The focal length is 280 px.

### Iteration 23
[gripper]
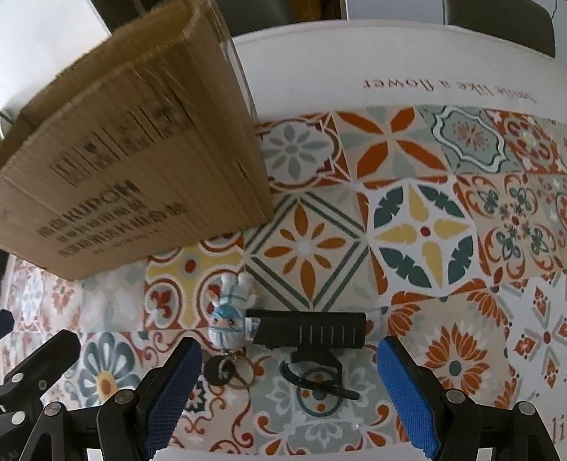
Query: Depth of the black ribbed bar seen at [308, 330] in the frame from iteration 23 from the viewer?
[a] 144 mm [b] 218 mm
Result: [a]

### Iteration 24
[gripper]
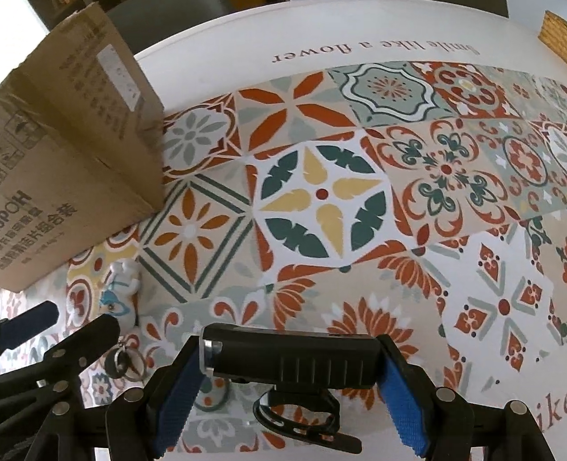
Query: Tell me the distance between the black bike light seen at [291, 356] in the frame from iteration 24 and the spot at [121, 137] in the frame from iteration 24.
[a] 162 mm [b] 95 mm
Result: [a]
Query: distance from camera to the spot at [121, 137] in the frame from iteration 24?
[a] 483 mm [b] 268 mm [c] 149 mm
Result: [c]

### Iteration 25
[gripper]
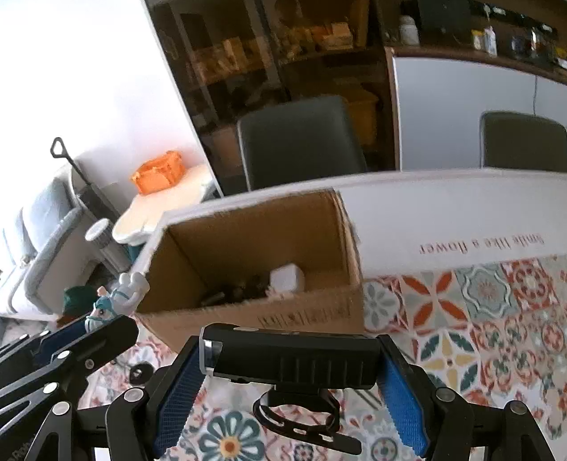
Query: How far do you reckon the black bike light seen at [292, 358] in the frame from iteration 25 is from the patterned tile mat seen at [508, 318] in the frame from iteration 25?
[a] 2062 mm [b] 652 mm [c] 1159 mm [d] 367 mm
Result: [d]
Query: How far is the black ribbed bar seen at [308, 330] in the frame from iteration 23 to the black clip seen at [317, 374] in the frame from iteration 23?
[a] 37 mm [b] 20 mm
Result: [a]
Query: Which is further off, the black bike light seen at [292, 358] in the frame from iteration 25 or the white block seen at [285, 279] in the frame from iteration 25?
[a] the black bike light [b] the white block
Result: [b]
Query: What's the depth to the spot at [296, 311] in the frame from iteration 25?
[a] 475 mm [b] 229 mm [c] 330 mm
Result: [b]
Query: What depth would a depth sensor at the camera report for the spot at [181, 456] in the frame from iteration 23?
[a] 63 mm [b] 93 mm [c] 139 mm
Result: [c]
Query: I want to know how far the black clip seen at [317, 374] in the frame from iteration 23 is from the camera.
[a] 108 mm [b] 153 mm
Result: [b]
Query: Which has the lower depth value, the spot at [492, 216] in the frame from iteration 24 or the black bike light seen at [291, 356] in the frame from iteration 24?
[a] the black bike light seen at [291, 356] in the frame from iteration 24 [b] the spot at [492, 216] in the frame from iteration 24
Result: [a]
